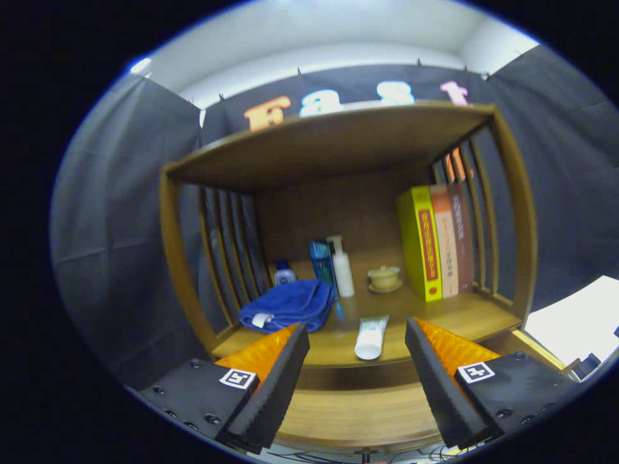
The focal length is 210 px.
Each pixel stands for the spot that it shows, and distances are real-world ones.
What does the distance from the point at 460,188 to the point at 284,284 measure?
0.489 m

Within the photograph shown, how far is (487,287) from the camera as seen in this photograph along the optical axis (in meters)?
0.311

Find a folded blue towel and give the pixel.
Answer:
[288, 304]

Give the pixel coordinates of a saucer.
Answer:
(389, 290)

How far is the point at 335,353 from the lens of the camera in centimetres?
28.7

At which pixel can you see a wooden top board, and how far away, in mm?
(330,145), 372 mm

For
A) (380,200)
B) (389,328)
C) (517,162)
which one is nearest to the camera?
(517,162)

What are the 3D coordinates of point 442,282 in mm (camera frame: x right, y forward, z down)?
(289, 386, 129)

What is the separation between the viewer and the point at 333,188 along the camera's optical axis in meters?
0.614

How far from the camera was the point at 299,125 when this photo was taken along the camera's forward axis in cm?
28.6

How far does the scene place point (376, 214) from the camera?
1.919ft

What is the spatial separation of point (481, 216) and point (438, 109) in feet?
0.904

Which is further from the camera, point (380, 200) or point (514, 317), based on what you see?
point (380, 200)

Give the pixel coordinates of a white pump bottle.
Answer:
(342,265)

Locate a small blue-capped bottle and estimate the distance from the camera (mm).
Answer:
[284,272], 615 mm

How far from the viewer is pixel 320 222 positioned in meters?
0.624

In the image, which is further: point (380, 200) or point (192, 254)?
point (192, 254)

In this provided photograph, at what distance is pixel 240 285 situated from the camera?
1.667 ft

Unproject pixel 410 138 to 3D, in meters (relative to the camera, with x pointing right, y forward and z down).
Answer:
(0.189, 0.347, -0.218)

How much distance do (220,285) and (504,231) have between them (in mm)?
1094

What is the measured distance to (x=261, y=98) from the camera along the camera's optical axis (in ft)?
3.598

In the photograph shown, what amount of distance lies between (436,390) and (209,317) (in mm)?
1018
